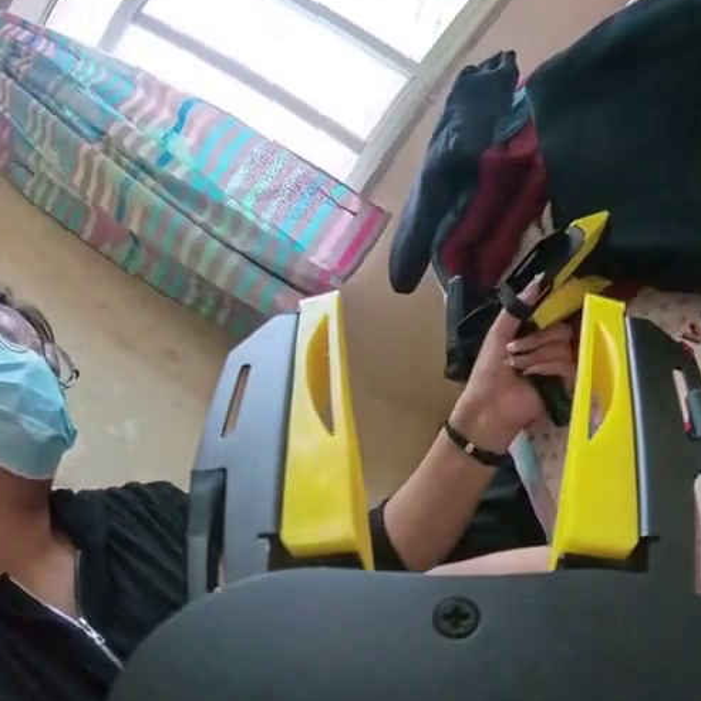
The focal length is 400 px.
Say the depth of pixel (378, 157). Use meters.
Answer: Around 1.335 m
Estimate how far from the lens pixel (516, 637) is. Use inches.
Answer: Around 1.6 in
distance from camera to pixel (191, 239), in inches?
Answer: Around 49.9 in
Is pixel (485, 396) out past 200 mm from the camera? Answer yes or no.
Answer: Yes
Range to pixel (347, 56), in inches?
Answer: Around 52.4 in
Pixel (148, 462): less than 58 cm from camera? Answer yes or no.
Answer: No
